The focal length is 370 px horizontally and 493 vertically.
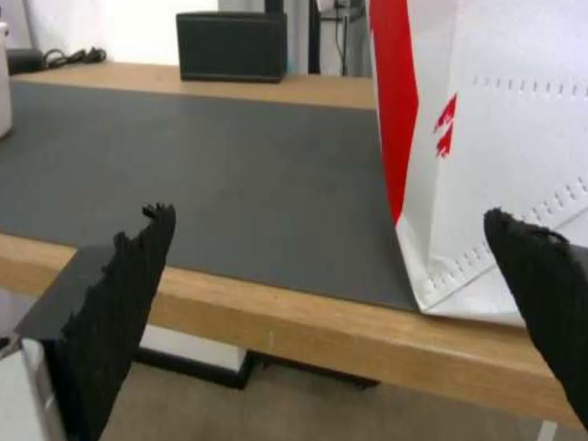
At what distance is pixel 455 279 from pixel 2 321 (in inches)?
65.95

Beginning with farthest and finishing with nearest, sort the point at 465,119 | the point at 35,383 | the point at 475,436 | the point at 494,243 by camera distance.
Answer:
the point at 475,436 → the point at 465,119 → the point at 494,243 → the point at 35,383

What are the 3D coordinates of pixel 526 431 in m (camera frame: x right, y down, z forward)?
(0.738, 0.503, 1.165)

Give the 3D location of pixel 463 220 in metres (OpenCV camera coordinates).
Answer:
(0.085, 0.000, 0.186)

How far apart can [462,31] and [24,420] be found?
7.25 inches

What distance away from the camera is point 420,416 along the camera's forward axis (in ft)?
3.904

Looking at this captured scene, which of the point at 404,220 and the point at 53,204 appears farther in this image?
the point at 53,204

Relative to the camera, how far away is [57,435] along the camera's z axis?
74mm

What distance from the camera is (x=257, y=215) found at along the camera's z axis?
303 mm

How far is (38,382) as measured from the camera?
0.231 feet

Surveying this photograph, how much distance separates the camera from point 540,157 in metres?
0.168

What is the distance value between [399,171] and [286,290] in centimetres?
8.5

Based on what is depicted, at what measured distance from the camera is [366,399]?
1231mm

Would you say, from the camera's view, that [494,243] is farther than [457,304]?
No

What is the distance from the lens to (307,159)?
0.405 meters

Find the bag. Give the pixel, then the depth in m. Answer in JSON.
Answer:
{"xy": [543, 96], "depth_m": 0.162}

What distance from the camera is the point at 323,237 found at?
275 mm

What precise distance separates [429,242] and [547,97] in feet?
0.236
